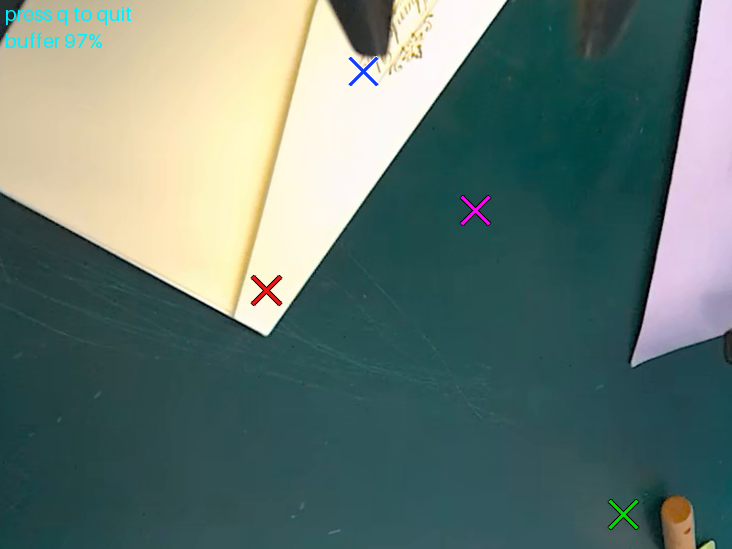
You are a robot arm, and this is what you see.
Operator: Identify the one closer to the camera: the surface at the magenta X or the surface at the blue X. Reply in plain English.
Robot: Between the surface at the magenta X and the surface at the blue X, the lens is nearest to the surface at the blue X.
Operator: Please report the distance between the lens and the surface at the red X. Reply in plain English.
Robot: The z-distance from the camera to the surface at the red X is 28.9cm.
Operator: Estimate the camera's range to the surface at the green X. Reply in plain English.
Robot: By my estimate, the surface at the green X is 46.9cm from the camera.
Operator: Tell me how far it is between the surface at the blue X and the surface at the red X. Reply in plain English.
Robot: The surface at the red X lies at a distance from the surface at the blue X of about 8.4cm.
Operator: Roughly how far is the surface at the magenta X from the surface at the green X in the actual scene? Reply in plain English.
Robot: As the crow flies, the surface at the magenta X to the surface at the green X is 28.1cm.
